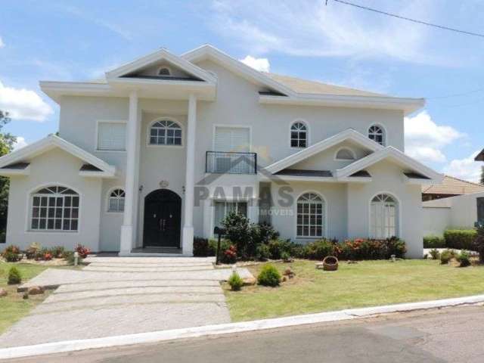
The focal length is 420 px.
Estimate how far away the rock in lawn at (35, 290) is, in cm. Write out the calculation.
Opposite edges: (26, 291), (44, 289)
Physical size ≈ 42.6 cm
Apparent size = √((44 - 26)² + (291 - 289)²) = 18 px
Distance = focal length · physical size / apparent size = 420 · 42.6 / 18 = 994.0 cm
